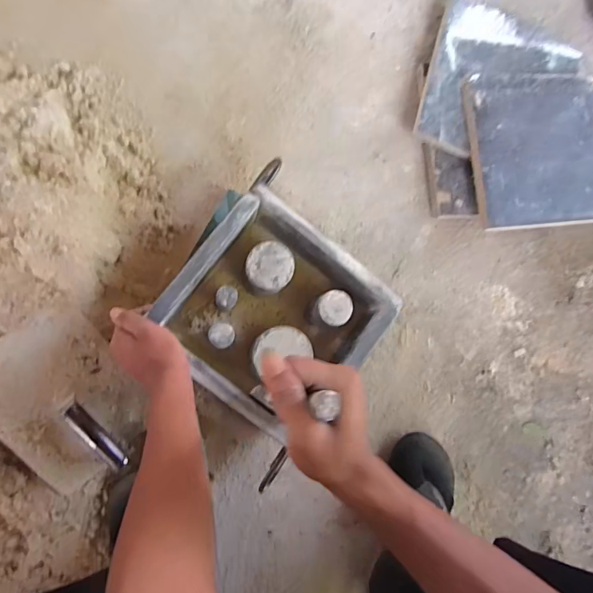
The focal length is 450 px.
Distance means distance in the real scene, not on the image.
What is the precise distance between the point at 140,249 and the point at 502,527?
27.59 inches

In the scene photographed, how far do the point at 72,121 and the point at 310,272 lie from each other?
14.80 inches

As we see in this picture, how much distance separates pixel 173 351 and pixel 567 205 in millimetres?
652

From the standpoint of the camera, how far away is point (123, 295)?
0.61 metres

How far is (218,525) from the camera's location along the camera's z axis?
23.97 inches

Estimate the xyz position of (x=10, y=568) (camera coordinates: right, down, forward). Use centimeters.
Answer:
(-37.2, 35.4, 53.4)

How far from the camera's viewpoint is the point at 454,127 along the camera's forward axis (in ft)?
2.40

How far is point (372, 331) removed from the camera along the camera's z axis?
56.7 cm

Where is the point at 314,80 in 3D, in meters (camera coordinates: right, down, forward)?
(0.025, -0.328, 0.725)

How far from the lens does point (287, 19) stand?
725 mm

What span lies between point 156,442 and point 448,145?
610 millimetres

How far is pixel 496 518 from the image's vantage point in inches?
27.27

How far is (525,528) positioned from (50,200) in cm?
83.0

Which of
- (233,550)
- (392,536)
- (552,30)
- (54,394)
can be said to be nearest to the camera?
(392,536)

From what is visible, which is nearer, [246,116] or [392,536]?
[392,536]

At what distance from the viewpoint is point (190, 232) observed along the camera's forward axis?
25.87 inches

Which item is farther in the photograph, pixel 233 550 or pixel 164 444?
pixel 233 550

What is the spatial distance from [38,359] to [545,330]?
765mm

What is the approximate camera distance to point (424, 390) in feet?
2.31

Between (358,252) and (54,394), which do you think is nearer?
(54,394)

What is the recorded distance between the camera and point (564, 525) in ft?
2.34

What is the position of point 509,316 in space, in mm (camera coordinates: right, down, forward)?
(346, 36, 745)

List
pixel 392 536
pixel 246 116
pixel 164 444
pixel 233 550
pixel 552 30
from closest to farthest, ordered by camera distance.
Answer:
pixel 392 536, pixel 164 444, pixel 233 550, pixel 246 116, pixel 552 30
